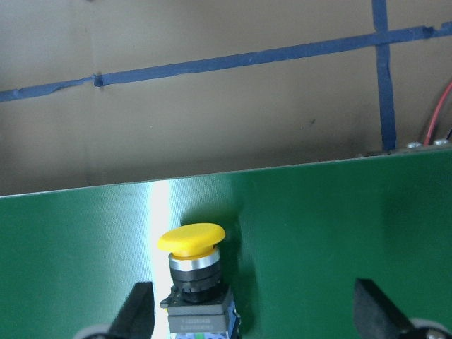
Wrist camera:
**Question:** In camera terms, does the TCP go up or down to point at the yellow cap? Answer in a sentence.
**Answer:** To line up on the yellow cap, the camera view shows the gripper should go up.

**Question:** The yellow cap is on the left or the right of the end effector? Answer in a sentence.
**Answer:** Aligning the TCP with the yellow cap requires a shift to the left.

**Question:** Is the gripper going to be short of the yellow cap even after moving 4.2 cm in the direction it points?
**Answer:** No.

